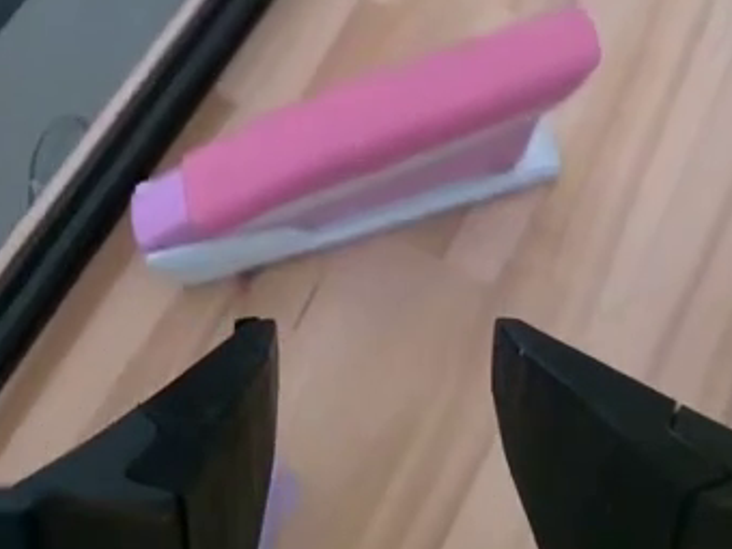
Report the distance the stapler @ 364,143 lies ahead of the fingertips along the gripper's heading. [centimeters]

12.9 centimeters

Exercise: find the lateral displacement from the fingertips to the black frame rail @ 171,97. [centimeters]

left by 7.9 centimeters

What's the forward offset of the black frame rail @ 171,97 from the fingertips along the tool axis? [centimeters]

21.2 centimeters

